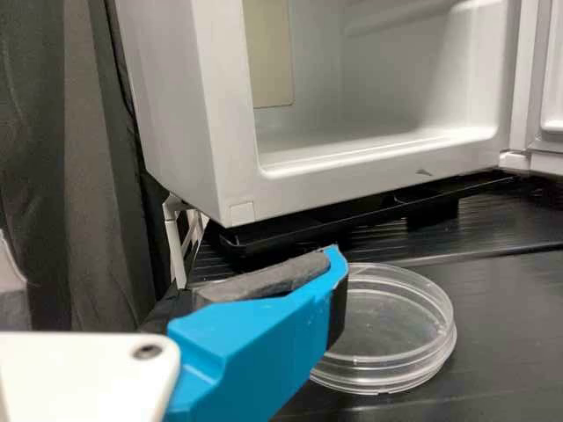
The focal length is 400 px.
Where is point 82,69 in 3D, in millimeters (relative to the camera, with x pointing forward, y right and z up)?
(622, -306, 215)

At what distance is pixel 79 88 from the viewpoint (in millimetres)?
628

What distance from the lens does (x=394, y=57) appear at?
51.0 cm

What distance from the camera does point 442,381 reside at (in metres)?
0.179

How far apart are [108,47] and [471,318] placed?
62.9cm

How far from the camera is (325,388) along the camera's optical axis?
0.180 m

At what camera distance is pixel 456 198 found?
0.377m

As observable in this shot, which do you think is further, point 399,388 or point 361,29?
point 361,29

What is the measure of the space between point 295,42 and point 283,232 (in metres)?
0.377

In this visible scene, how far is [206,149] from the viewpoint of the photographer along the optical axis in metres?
0.265

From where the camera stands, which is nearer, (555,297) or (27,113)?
(555,297)

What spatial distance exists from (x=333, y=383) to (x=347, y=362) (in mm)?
12

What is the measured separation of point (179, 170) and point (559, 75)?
336 mm

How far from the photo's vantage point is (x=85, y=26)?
1.990ft

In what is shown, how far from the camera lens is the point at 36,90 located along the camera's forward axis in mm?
627

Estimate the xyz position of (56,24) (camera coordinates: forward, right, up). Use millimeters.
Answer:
(606, -338, 280)

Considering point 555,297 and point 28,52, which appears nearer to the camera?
point 555,297
